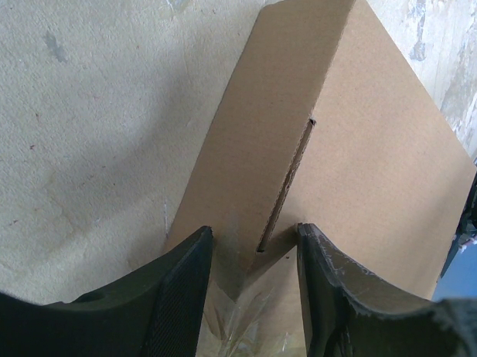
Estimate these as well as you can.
Along the line the hand is pointing, how far ahead of the fingertips does the cardboard at x=333, y=152 lie, in centimeters? Answer in JSON.
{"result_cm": 2.9}

side-to-side offset of the cardboard at x=333, y=152 from fingertips
(Unit: centimeters) Answer in JSON. Use signs: + is right.
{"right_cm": 3.4}

